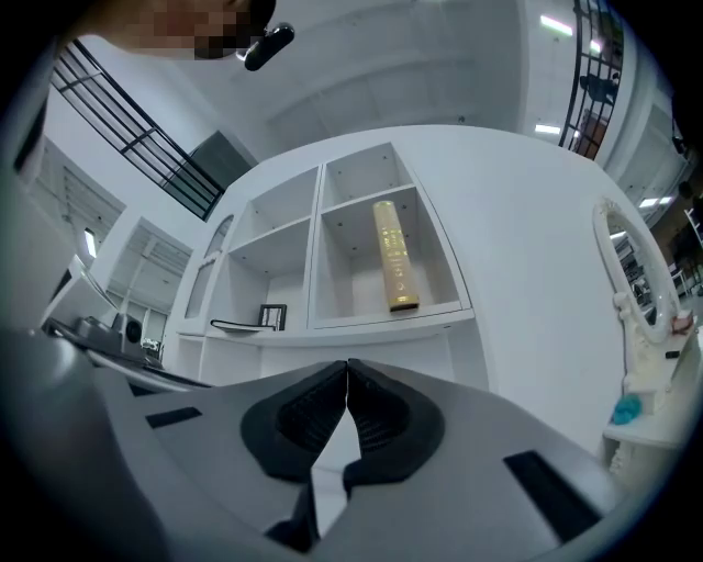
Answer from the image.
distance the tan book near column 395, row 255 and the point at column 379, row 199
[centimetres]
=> 20.8
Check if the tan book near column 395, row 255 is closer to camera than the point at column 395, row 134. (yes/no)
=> yes
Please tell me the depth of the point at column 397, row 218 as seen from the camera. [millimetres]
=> 303
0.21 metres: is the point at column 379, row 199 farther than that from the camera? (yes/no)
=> yes
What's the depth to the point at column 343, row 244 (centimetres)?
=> 54.5
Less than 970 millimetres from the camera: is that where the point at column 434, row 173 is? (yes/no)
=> yes
